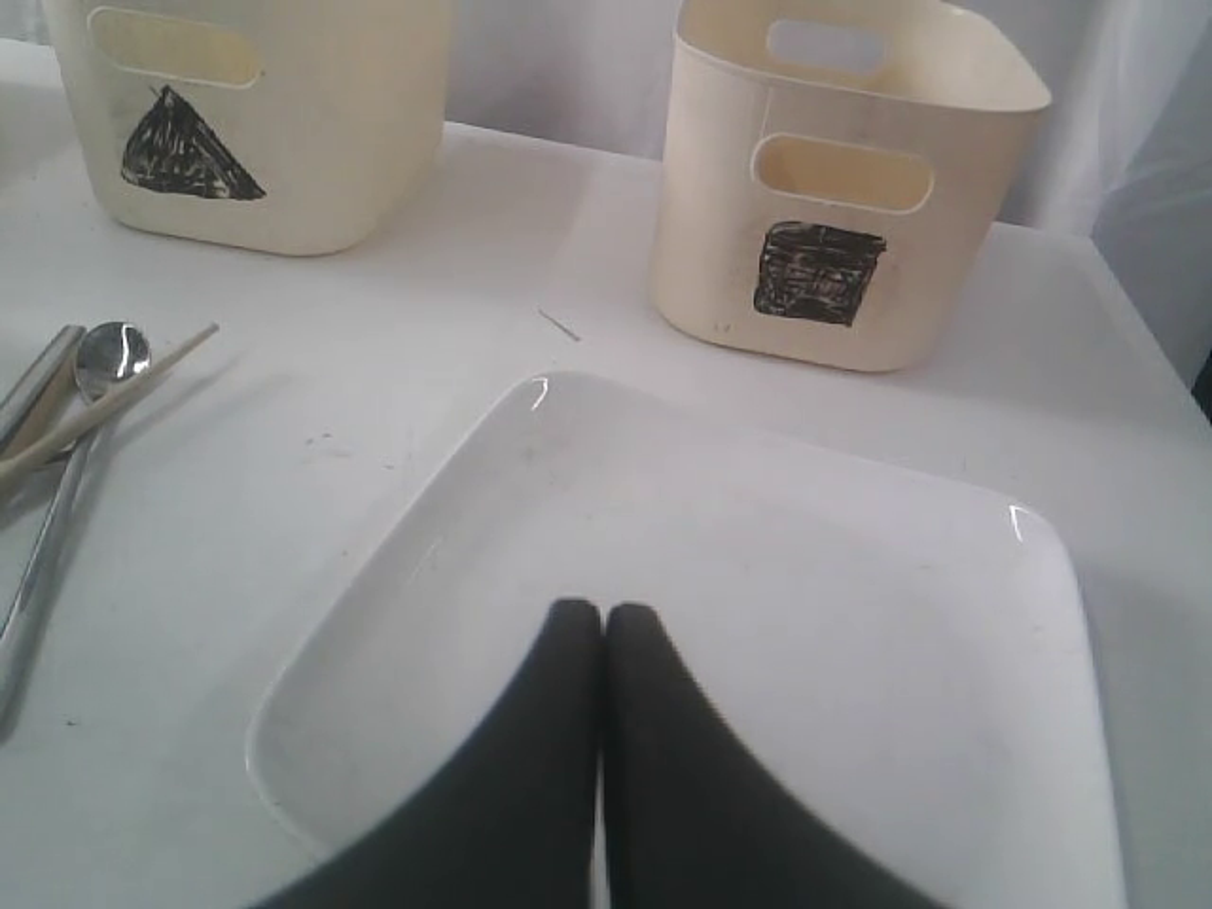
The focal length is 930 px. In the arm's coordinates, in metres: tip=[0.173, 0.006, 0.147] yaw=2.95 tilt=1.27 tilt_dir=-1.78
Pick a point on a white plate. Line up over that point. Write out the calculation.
White plate: at (796, 570)
Going straight down, the gripper lands: below the picture
Gap right in the picture: about 0.091 m
Gap up in the picture: about 0.180 m
Picture right, in the arm's axes = (cos(yaw), sin(yaw)) = (cos(2.95), sin(2.95)) = (-0.982, 0.190)
Picture up, in the arm's axes = (-sin(yaw), cos(yaw)) = (-0.190, -0.982)
Move = gap right * picture right + gap up * picture up = 0.091 * (-0.982, 0.190) + 0.180 * (-0.190, -0.982) = (-0.124, -0.159) m
Target = tip + move = (0.173, 0.006) + (-0.124, -0.159) = (0.049, -0.153) m
Distance to move = sqrt((-0.124)^2 + (-0.159)^2) = 0.202 m
Already lined up (within 0.02 m)? 0.202 >= 0.02, so no
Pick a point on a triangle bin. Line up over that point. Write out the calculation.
Triangle bin: at (267, 114)
Going straight down, the gripper lands: below the picture
Gap right in the picture: about -0.160 m
Gap up in the picture: about 0.395 m
Picture right, in the arm's axes = (cos(yaw), sin(yaw)) = (cos(2.95), sin(2.95)) = (-0.982, 0.190)
Picture up, in the arm's axes = (-sin(yaw), cos(yaw)) = (-0.190, -0.982)
Move = gap right * picture right + gap up * picture up = -0.160 * (-0.982, 0.190) + 0.395 * (-0.190, -0.982) = (0.082, -0.418) m
Target = tip + move = (0.173, 0.006) + (0.082, -0.418) = (0.255, -0.412) m
Distance to move = sqrt(0.082^2 + (-0.418)^2) = 0.426 m
Already lined up (within 0.02 m)? 0.426 >= 0.02, so no
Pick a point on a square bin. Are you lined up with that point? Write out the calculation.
Square bin: at (834, 190)
Going straight down, the gripper lands: below the picture
Gap right in the picture: about 0.122 m
Gap up in the picture: about 0.350 m
Picture right, in the arm's axes = (cos(yaw), sin(yaw)) = (cos(2.95), sin(2.95)) = (-0.982, 0.190)
Picture up, in the arm's axes = (-sin(yaw), cos(yaw)) = (-0.190, -0.982)
Move = gap right * picture right + gap up * picture up = 0.122 * (-0.982, 0.190) + 0.350 * (-0.190, -0.982) = (-0.186, -0.321) m
Target = tip + move = (0.173, 0.006) + (-0.186, -0.321) = (-0.013, -0.315) m
Distance to move = sqrt((-0.186)^2 + (-0.321)^2) = 0.371 m
Lined up (within 0.02 m)? 0.371 >= 0.02, so no
